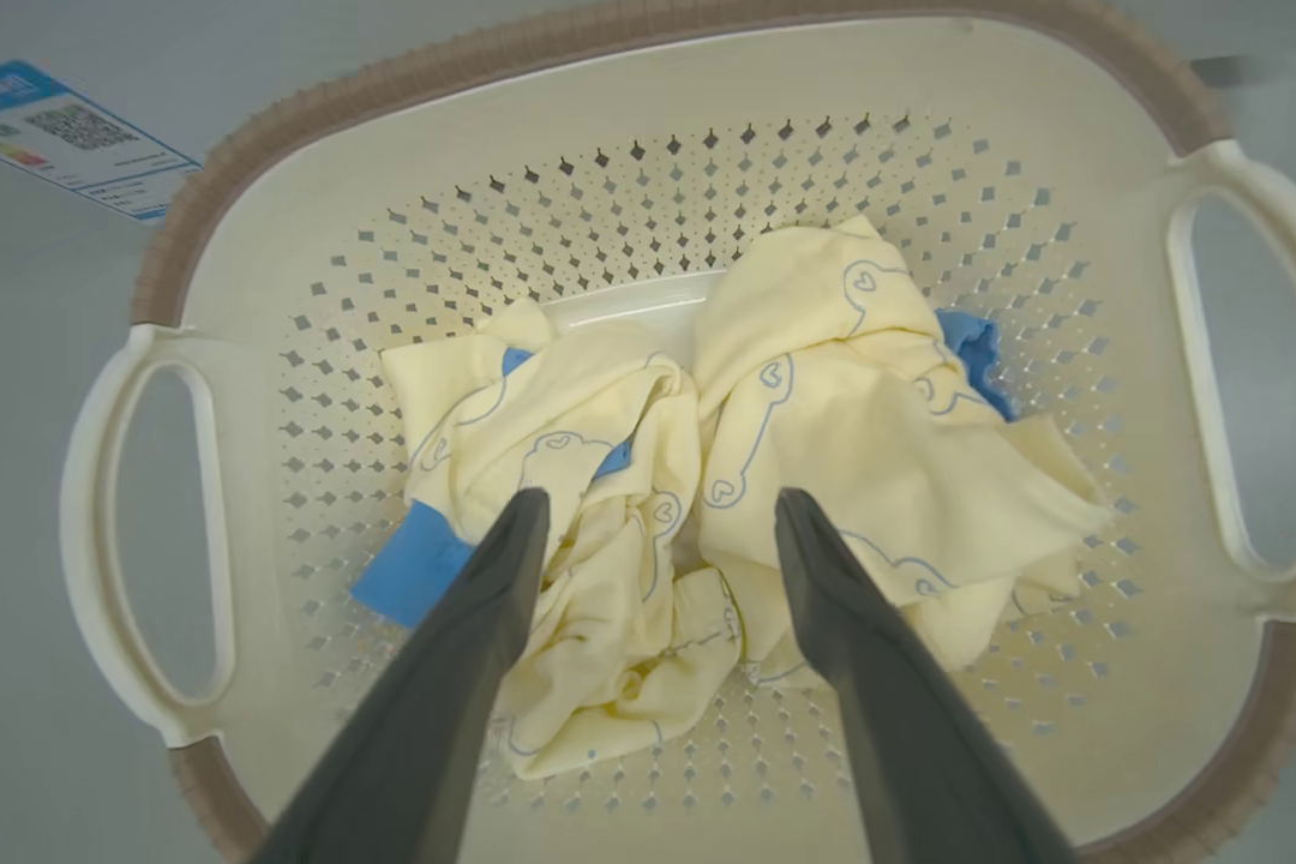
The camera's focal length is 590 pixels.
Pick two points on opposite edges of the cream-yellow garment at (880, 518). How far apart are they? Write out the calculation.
True size ~ 16.3 cm
Edges: (719, 285), (976, 657)
Apparent size = sqrt((976 - 719)**2 + (657 - 285)**2) = 452 px
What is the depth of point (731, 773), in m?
0.186
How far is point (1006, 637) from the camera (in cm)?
18.8
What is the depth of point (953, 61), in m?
0.152
